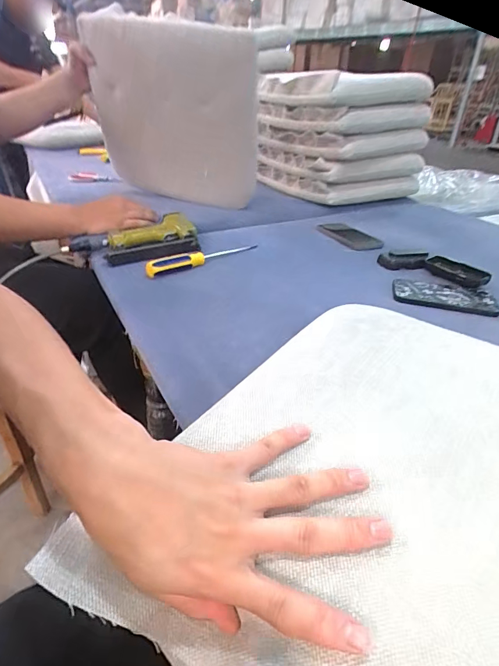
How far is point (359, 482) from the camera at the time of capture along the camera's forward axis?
280 mm

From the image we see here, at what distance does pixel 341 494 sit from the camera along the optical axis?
0.907 ft

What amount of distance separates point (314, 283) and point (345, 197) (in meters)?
0.494

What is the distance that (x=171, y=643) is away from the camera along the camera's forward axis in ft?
0.834

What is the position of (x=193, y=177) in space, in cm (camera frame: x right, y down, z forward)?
(-17.6, -48.6, 124.1)

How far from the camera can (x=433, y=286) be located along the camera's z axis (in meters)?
0.680

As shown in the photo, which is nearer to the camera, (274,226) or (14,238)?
(14,238)

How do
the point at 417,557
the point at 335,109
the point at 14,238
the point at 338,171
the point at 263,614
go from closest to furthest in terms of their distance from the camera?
the point at 263,614 → the point at 417,557 → the point at 14,238 → the point at 335,109 → the point at 338,171

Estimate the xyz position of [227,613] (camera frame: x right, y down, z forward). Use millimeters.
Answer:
(-13, 174, 245)

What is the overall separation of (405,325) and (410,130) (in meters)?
0.858

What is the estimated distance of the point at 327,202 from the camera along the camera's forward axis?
1.045 meters

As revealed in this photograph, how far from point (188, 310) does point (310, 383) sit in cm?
28.4

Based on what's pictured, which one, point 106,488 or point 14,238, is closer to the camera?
point 106,488

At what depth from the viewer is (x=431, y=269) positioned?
728 millimetres

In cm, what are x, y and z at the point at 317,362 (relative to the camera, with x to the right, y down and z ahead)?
(6.8, 2.9, 39.6)

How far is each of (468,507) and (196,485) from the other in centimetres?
18.3

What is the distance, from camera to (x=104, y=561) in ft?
0.842

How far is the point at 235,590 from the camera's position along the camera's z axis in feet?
0.738

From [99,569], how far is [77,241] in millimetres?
701

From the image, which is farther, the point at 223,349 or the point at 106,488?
the point at 223,349

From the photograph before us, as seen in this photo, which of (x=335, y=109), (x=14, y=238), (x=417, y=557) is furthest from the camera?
(x=335, y=109)

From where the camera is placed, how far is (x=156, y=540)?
0.225 m

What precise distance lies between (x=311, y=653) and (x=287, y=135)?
1085 mm
